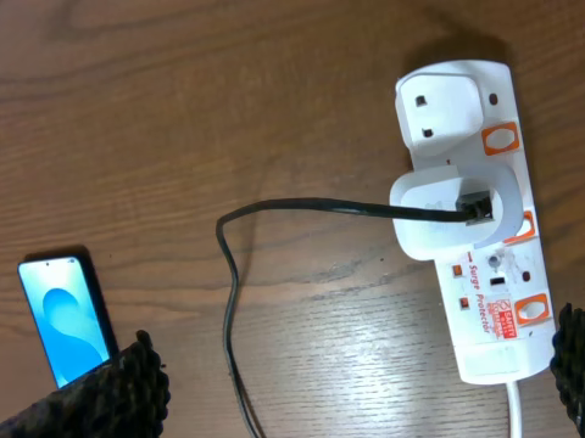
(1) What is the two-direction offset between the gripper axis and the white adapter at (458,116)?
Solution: Move 6.4cm to the right and 3.0cm up.
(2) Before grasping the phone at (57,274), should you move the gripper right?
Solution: no
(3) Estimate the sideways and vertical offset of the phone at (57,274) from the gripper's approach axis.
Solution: It's 25.1cm to the left and 11.6cm down.
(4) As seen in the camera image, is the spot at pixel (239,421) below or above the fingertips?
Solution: The spot at pixel (239,421) appears below the fingertips in the camera image.
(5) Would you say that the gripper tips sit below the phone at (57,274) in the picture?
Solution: Yes.
